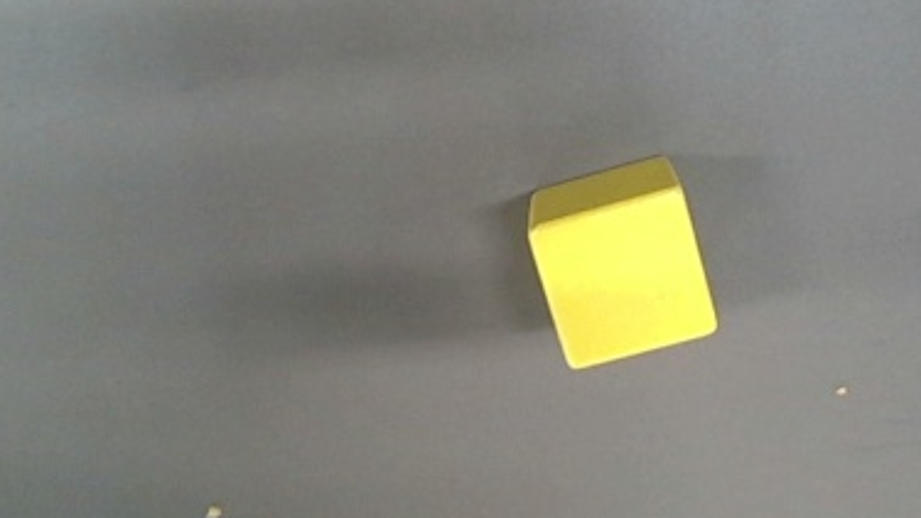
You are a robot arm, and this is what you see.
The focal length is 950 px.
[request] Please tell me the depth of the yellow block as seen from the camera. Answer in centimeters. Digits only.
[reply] 28.9
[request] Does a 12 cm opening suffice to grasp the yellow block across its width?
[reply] yep
